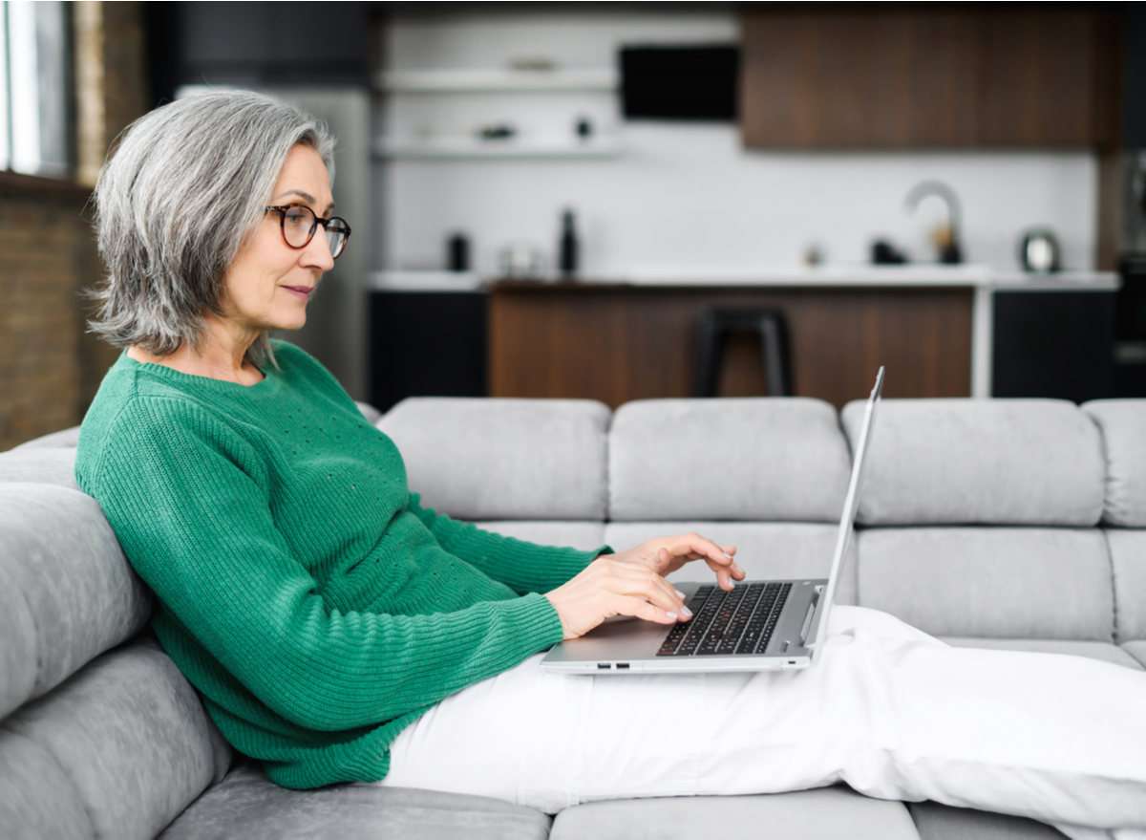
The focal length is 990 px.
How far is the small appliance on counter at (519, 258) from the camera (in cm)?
554.7
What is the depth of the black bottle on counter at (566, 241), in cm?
571.9
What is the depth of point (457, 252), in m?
5.781
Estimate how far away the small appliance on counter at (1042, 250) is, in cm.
517.2
